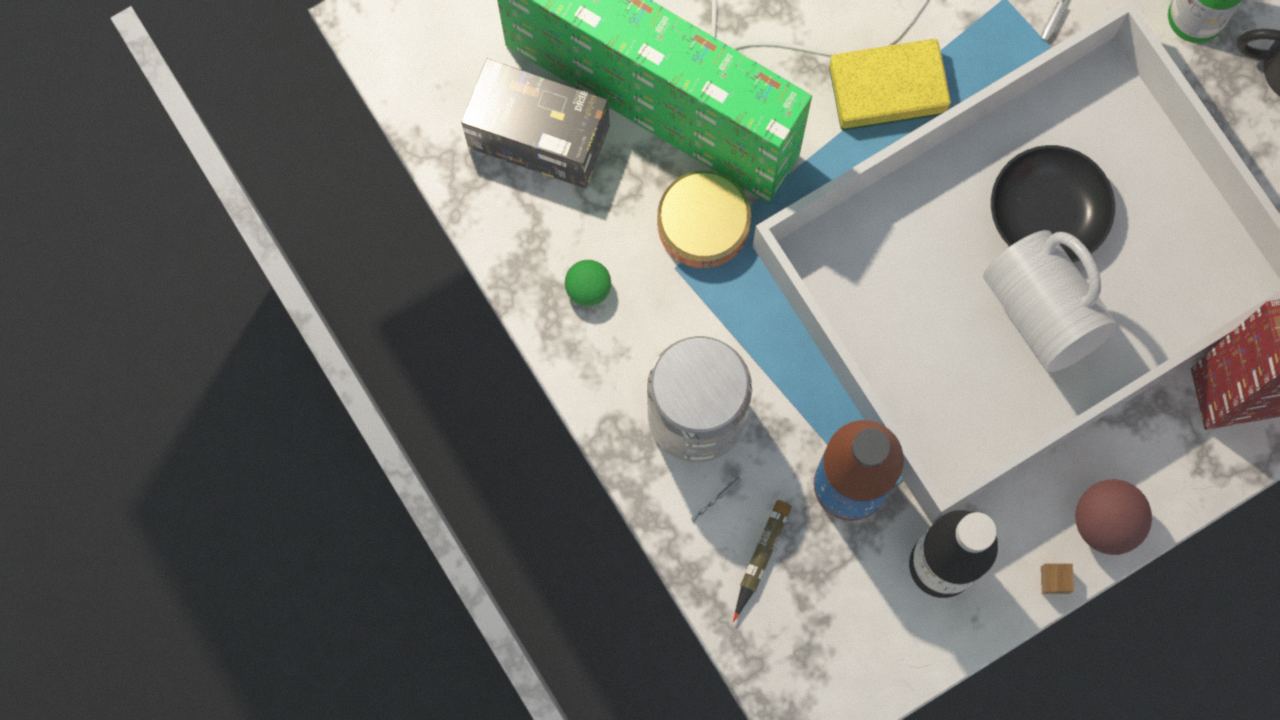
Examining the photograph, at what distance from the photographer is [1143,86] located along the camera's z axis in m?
2.19

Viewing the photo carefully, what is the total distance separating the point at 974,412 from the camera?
2.13 meters

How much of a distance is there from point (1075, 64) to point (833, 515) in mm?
482

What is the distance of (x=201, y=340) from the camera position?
291.5cm

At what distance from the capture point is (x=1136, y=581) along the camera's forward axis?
2849 millimetres

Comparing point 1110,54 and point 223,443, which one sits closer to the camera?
point 1110,54

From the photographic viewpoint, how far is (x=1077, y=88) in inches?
86.18

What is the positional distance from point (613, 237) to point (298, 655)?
90.3 centimetres

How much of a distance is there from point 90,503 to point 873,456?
4.238ft

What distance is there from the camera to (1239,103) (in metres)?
2.19

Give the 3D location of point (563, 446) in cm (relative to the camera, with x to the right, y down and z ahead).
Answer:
(-9.4, 10.6, 288.6)

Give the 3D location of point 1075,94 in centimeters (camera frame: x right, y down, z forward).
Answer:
(40.4, -24.6, 218.8)

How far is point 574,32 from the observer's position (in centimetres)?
203.7

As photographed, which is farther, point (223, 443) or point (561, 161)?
point (223, 443)

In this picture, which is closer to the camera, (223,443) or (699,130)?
(699,130)

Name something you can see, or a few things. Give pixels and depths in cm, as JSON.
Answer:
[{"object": "mug", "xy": [1051, 297], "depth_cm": 205.0}, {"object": "block", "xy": [1057, 578], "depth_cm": 207.8}]

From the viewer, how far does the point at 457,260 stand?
2933 millimetres

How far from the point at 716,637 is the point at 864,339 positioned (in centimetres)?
30.2
